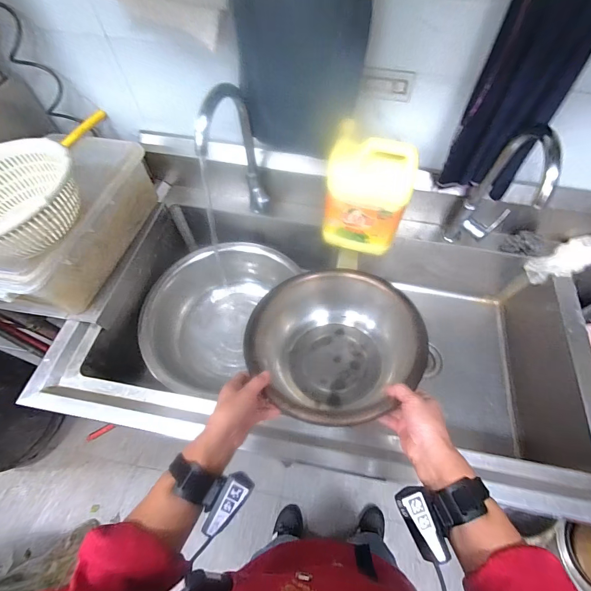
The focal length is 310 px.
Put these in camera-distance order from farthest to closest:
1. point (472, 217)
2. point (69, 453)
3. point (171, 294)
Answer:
point (69, 453) > point (171, 294) > point (472, 217)

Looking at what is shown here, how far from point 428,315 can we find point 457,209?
371 millimetres

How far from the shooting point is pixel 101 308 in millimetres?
772

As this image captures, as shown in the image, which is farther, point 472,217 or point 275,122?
point 472,217

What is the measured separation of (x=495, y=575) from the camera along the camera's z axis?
30.3 cm

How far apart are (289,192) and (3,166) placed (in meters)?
0.630

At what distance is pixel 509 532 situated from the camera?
319 millimetres

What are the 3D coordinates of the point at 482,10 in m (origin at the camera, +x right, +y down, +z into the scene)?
(0.335, -0.509, 0.530)

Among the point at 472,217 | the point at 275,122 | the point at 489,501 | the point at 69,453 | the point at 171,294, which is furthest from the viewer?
the point at 69,453

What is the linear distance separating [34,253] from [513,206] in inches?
42.66

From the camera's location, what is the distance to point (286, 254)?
0.963 m

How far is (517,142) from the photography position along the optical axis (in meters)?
0.579

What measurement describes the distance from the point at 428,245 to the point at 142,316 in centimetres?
81.7

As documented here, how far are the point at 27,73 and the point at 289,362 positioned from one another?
3.274 ft

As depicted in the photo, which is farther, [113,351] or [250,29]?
[113,351]

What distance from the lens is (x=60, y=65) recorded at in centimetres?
76.9

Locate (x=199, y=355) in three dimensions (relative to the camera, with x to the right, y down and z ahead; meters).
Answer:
(-0.293, 0.183, 0.981)

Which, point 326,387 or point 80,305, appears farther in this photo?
point 80,305

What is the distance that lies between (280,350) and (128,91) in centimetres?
75.6

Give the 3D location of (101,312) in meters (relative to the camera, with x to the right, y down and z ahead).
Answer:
(-0.459, 0.040, 0.769)

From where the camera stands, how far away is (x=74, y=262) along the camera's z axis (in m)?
0.695

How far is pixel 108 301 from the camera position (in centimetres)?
78.0

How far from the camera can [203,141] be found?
571mm
